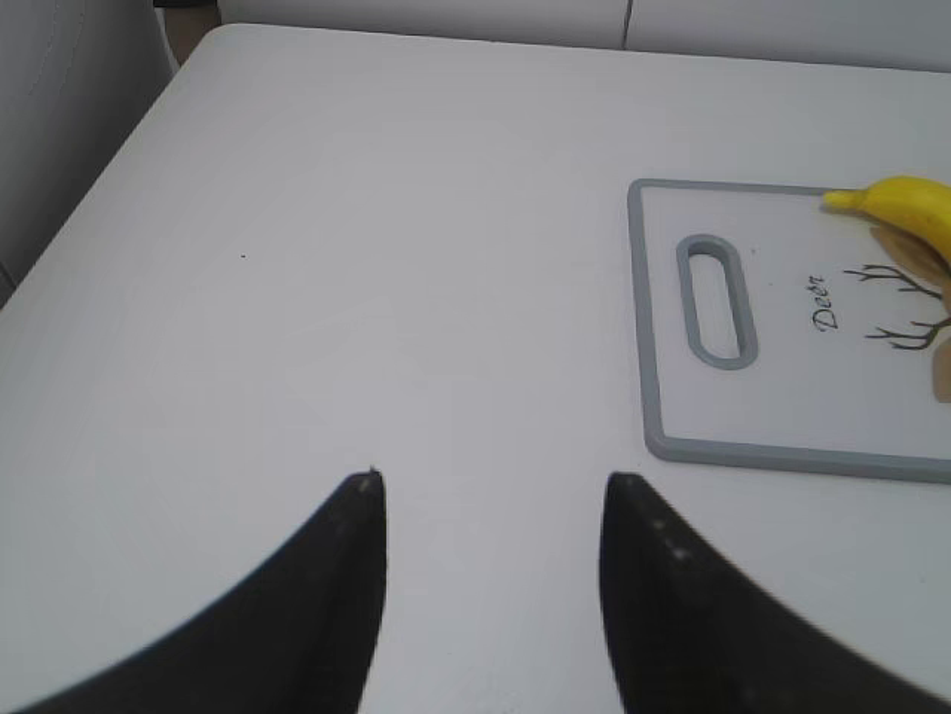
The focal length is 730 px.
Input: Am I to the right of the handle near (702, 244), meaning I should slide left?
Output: No
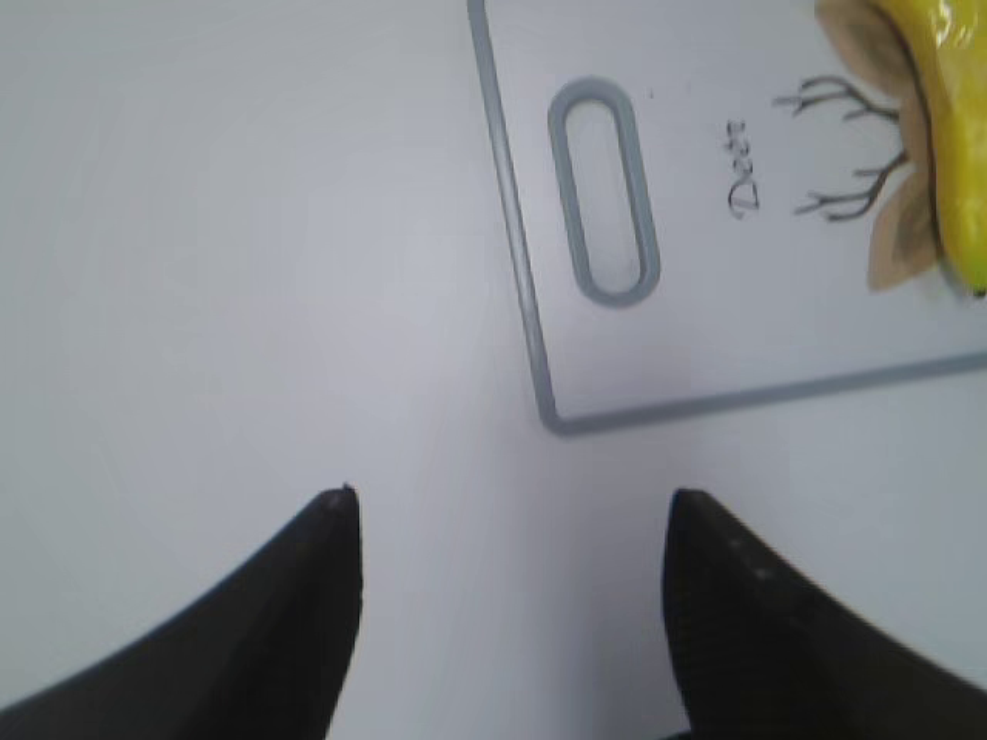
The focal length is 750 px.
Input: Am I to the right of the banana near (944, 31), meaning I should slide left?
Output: No
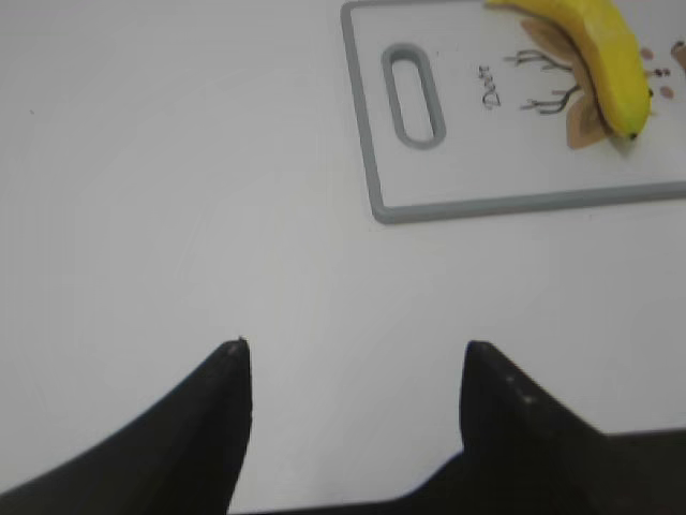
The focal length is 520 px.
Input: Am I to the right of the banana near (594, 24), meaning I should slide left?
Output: No
